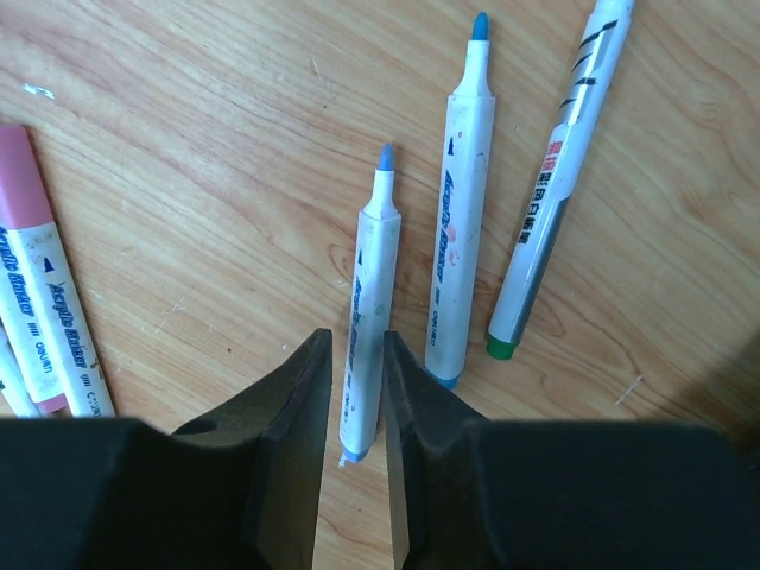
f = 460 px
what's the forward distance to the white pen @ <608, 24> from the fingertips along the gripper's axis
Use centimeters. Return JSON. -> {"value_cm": 3.9}
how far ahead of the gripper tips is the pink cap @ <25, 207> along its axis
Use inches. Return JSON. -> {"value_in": 1.1}
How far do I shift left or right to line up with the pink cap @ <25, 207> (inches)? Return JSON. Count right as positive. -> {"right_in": -4.0}
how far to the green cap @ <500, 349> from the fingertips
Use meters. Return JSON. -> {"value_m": 0.046}
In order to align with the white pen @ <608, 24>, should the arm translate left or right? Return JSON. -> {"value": "right"}
